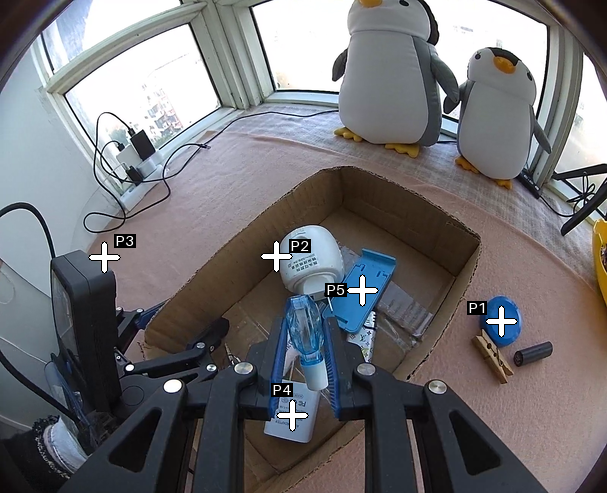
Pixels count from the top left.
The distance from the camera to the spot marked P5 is 19.7 cm.
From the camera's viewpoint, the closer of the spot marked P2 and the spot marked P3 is the spot marked P2.
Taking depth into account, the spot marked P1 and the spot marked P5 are 14.2 cm apart.
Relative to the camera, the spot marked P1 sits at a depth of 15.6 cm.
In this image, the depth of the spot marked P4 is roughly 14.1 cm.
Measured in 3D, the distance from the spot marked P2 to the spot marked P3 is 37.1 cm.
